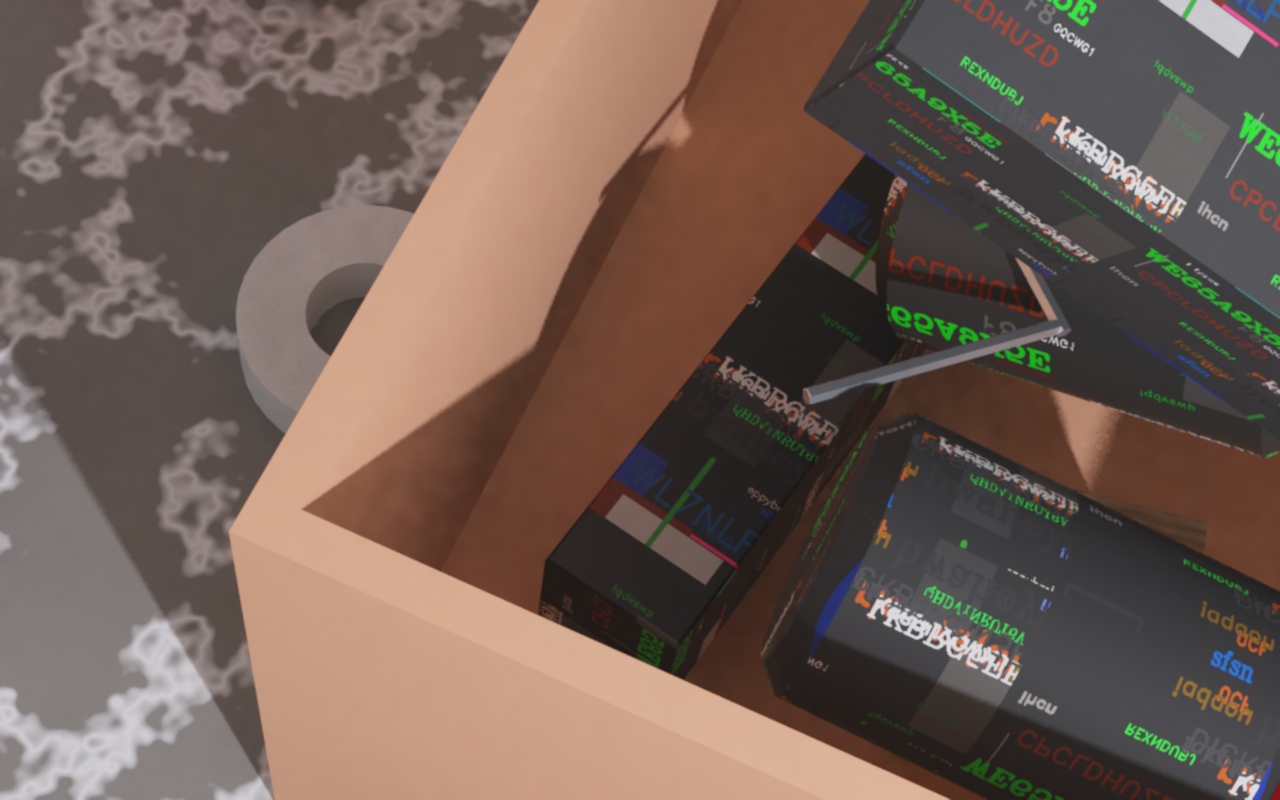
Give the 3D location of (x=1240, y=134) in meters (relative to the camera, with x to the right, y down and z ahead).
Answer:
(0.116, -0.051, 0.445)

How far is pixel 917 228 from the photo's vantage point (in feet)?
1.821

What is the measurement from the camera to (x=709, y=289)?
66.0cm

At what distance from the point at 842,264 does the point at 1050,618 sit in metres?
0.161

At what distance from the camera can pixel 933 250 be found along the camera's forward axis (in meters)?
0.554

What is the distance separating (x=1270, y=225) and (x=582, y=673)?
0.158 meters

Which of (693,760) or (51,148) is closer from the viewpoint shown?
(693,760)

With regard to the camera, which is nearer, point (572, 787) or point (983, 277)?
point (572, 787)

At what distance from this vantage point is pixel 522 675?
0.431m

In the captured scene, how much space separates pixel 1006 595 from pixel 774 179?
0.231 metres

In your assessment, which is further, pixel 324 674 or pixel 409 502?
pixel 409 502

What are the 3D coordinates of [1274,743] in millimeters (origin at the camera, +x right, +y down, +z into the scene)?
(131, 71, 477)

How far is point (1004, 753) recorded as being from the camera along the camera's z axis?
48.4cm

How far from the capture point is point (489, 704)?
17.82 inches

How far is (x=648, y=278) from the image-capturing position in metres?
0.660

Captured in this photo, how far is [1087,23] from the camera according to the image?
0.440 metres

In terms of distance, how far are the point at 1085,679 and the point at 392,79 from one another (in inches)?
12.15
